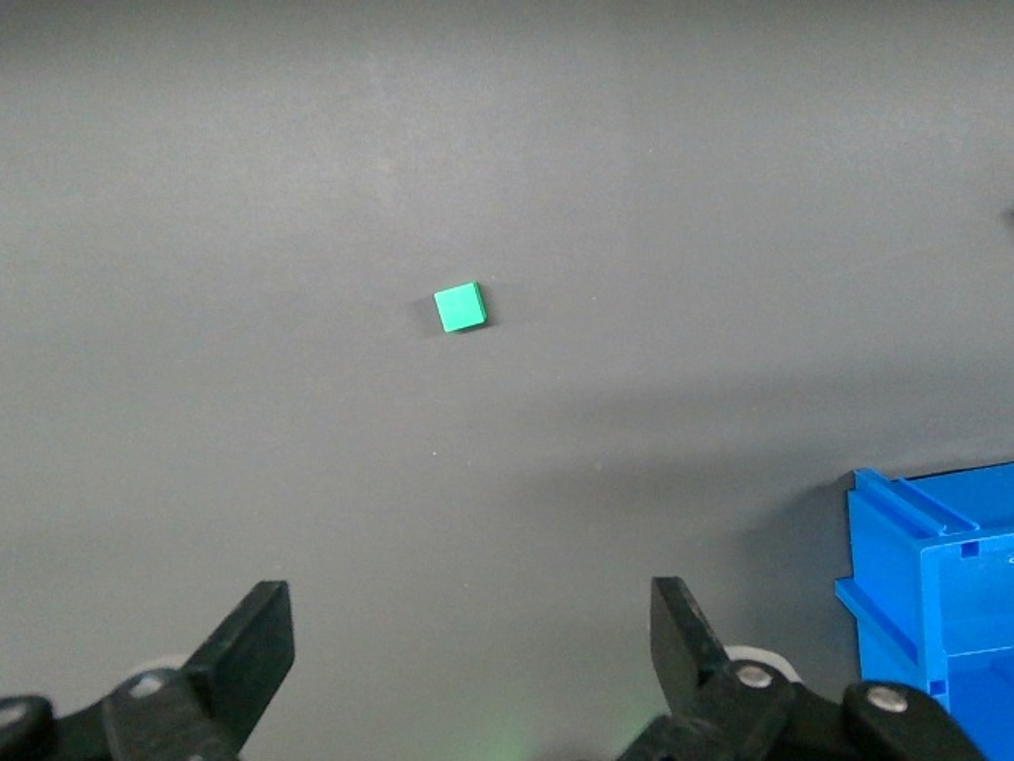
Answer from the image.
<question>In the photo, does the blue bin at pixel (927,593) lie right or left of the green cube at pixel (460,305)? Answer in JSON.</question>
<answer>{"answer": "right"}</answer>
<question>To reach the blue bin at pixel (927,593) in this image, which way should the green cube at pixel (460,305) go vertically? Answer in JSON.</question>
<answer>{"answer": "down"}</answer>
<question>Is the green cube at pixel (460,305) too wide to grasp if the fingers open to 9 cm? Answer in JSON.</question>
<answer>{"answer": false}</answer>
